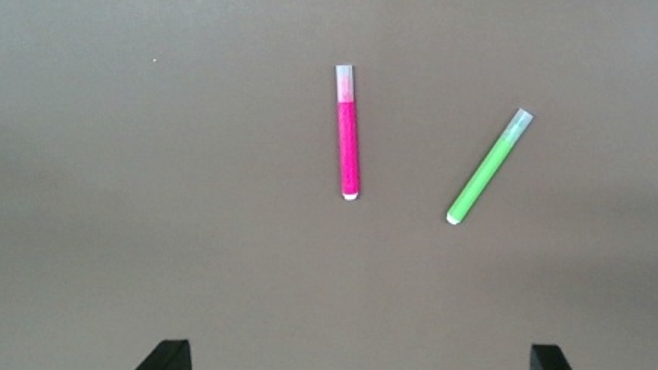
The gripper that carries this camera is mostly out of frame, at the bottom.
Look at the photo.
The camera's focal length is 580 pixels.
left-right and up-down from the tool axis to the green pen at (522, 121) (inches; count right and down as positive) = [5, -2]
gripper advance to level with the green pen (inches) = 16
